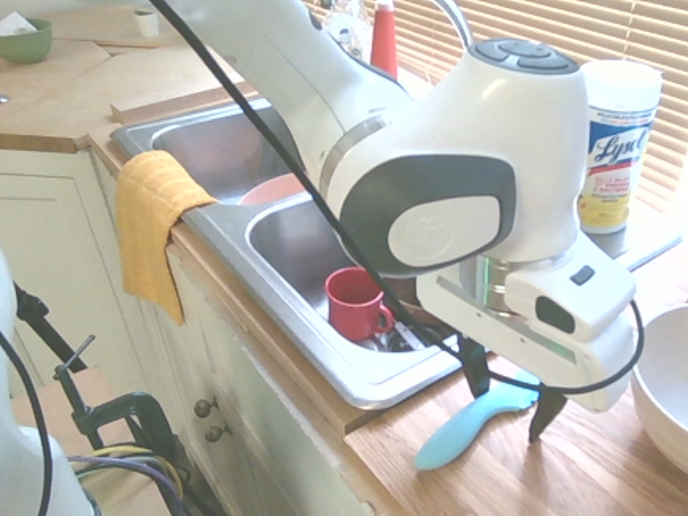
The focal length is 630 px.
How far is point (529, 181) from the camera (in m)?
0.387
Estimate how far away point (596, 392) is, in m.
0.452
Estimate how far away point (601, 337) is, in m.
0.434
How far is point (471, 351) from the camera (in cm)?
56.9
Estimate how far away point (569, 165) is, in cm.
39.0
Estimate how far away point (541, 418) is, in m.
0.537
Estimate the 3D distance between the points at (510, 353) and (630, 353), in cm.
9.7
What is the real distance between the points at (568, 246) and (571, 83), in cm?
11.6
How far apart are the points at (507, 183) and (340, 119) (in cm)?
11.8
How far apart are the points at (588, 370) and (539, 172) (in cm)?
15.3
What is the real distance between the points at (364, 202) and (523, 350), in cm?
20.9
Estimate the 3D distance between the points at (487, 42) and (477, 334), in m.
0.246
